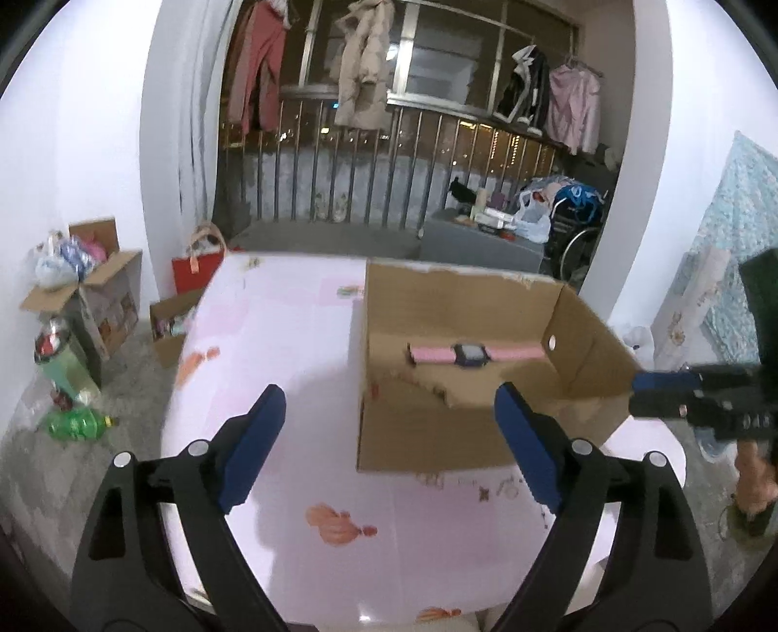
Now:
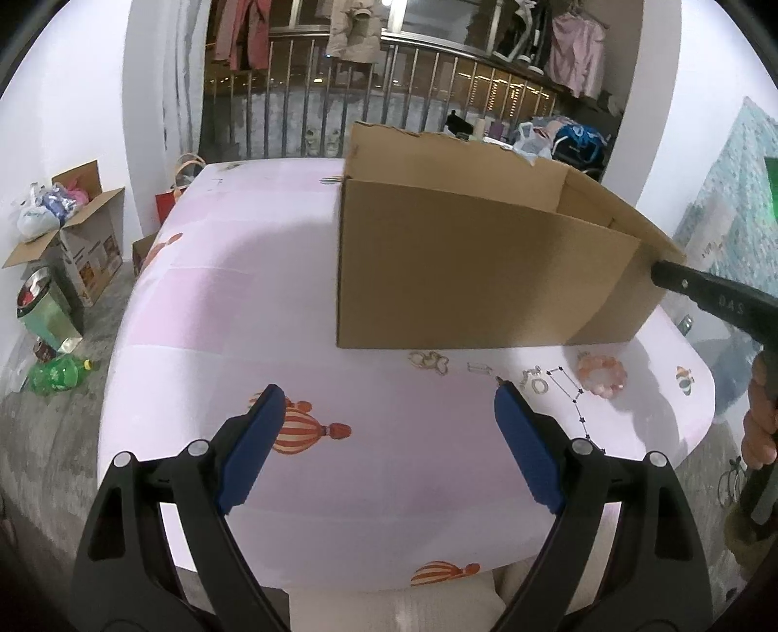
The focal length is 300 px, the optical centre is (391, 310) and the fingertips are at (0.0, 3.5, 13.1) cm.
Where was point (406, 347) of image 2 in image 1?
[413, 471]
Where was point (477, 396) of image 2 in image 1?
[466, 504]
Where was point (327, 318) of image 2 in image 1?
[347, 448]
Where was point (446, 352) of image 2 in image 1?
[446, 472]
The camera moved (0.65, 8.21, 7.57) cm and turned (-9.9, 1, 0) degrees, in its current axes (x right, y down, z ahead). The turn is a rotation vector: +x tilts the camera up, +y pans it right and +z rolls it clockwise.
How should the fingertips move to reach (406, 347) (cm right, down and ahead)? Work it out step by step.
In image 1: (413, 471)
Lens distortion: too large to triangulate
Estimated depth ≈ 20.7 cm
Right of the camera = (x − centre x) × depth ÷ focal length = (406 − 391) × 20.7 ÷ 300 = 1.0 cm
Down from the camera = (y − centre y) × depth ÷ focal length = (347 − 310) × 20.7 ÷ 300 = 2.6 cm
From the fingertips = (right, down, depth) − fingertips = (1.0, 2.6, 20.7) − (0.0, 3.5, 13.1) = (1.0, -0.9, 7.6) cm
Would the fingertips close on that exact spot? no
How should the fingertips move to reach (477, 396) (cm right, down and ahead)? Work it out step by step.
In image 1: (466, 504)
Lens distortion: too large to triangulate
Estimated depth ≈ 18.7 cm
Right of the camera ≈ 5.7 cm
Down from the camera ≈ 5.7 cm
From the fingertips = (right, down, depth) − fingertips = (5.7, 5.7, 18.7) − (0.0, 3.5, 13.1) = (5.7, 2.2, 5.6) cm
Would the fingertips close on that exact spot? no
